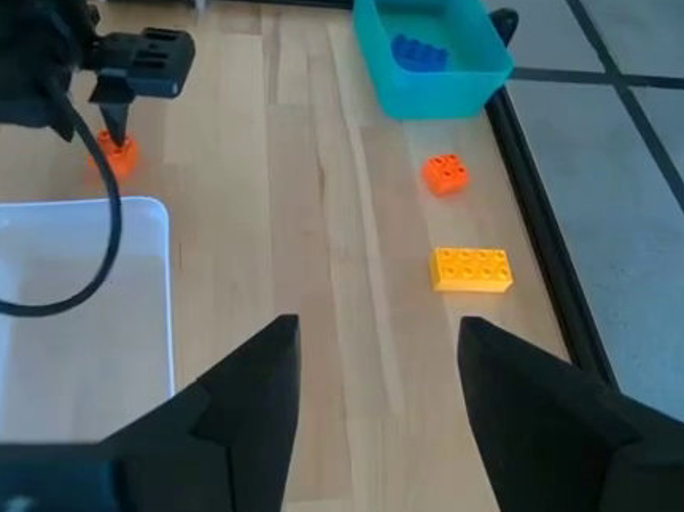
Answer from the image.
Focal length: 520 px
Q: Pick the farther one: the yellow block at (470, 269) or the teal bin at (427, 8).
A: Farther: the teal bin
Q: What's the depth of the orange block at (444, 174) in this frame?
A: I'd estimate 49.2 cm.
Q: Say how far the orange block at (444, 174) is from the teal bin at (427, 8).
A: Close to 26.1 cm.
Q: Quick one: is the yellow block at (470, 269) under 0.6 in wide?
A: Nope
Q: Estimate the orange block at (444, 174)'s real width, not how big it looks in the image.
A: Around 3.8 cm, I'd say.
